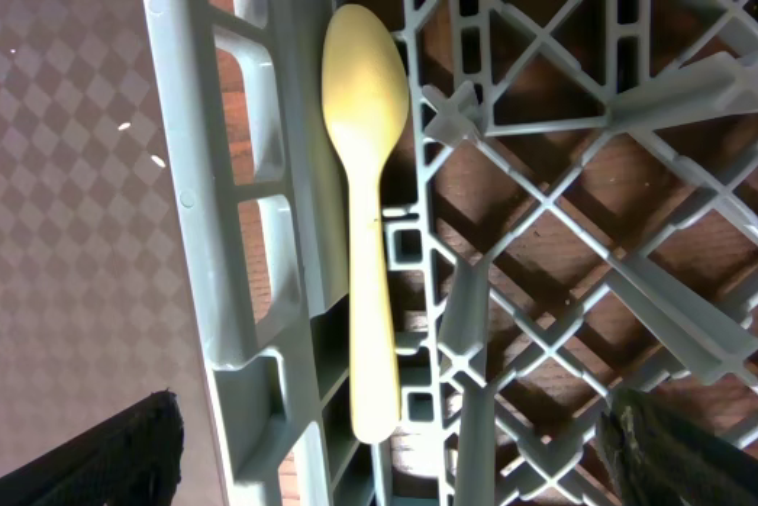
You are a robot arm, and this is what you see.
What distance along the pointing axis separates the jaws from the cream-coloured spoon? I need it in millimetres. Answer: 87mm.
How much should the hand move in the plane normal to the approach direction to point right at the cream-coloured spoon? I need it in millimetres. Answer: Left: 7mm; up: 57mm.
